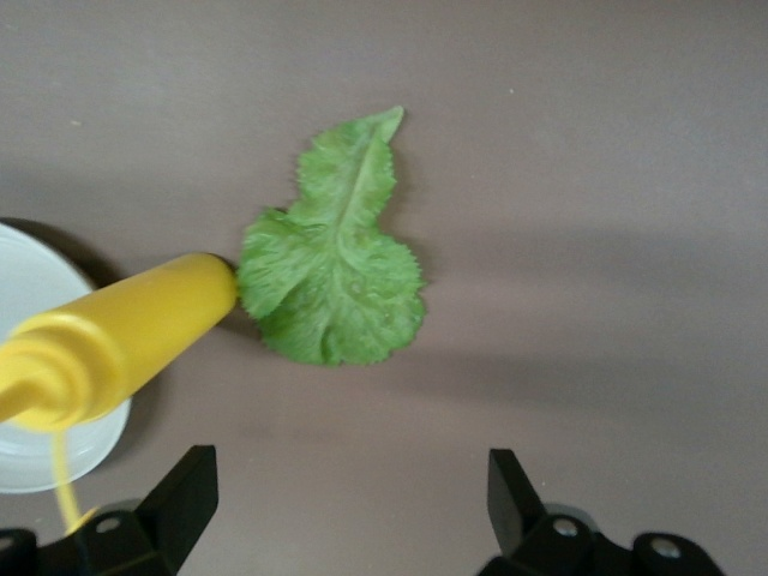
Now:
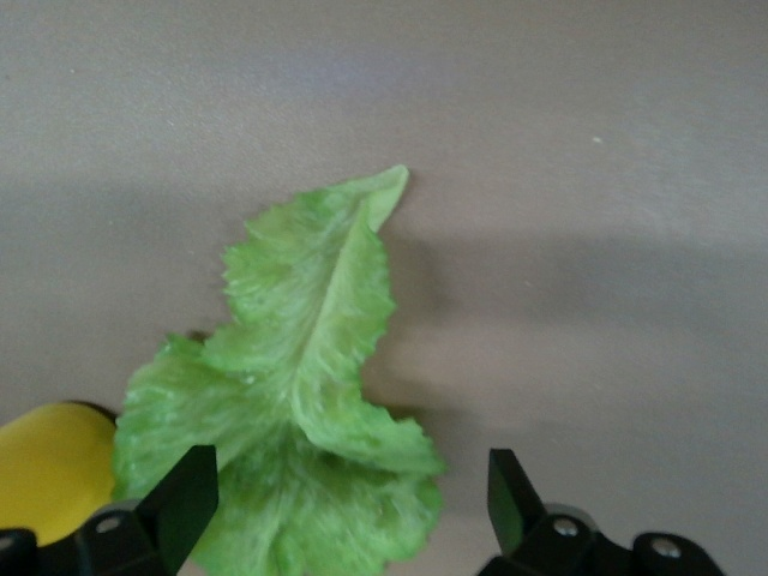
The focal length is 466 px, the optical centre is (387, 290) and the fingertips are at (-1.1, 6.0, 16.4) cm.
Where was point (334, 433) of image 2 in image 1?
[363, 255]
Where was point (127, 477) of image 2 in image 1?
[246, 282]
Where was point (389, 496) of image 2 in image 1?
[392, 305]
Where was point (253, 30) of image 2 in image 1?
[312, 25]
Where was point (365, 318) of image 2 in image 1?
[379, 190]
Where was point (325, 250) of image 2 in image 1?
[355, 157]
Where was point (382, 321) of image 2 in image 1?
[389, 190]
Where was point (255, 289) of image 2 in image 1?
[315, 178]
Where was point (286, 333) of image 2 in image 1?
[333, 205]
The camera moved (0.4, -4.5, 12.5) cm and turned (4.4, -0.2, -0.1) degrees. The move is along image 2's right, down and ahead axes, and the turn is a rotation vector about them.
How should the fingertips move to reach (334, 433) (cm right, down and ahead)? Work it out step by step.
Same point in image 1: (363, 255)
Lens distortion: small
Without the rotation = (363, 255) rotated by (-4.4, 0.2, 0.1) degrees = (365, 291)
Parallax in y = 291 - 433 = -142 px
Pixels from centre = 291 - 290 = 1 px
Depth = (focal length * move down - pixels from centre * move ahead) / parallax = (466 * (-4.5) - 1 * 12.5) / (-142) = (-2097 - 12.5) / (-142) = -2109.5 / (-142) = 14.9 cm
Right of the camera = (x - centre x) * depth / focal length = (334 - 387) * 14.9 / 466 = -1.7 cm
Down from the camera = (y - centre y) * depth / focal length = (433 - 290) * 14.9 / 466 = 4.6 cm
From the fingertips = (right, down, depth) - fingertips = (-1.7, 4.6, 14.9) - (-1.1, 6.0, 16.4) = (-0.6, -1.4, -1.5) cm
Between the fingers? maybe
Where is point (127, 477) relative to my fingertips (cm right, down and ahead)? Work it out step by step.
Same point in image 1: (246, 282)
Lens distortion: small
Without the rotation = (246, 282) rotated by (-4.4, 0.2, 0.1) degrees = (248, 318)
Parallax in y = 318 - 477 = -159 px
Pixels from centre = 318 - 290 = 28 px
Depth = (focal length * move down - pixels from centre * move ahead) / parallax = (466 * (-4.5) - 28 * 12.5) / (-159) = (-2097 - 350) / (-159) = -2447 / (-159) = 15.4 cm
Right of the camera: about -8.7 cm
Down from the camera: about 6.3 cm
From the fingertips = (right, down, depth) - fingertips = (-8.7, 6.3, 15.4) - (-1.1, 6.0, 16.4) = (-7.6, 0.3, -1.0) cm
Between the fingers? no
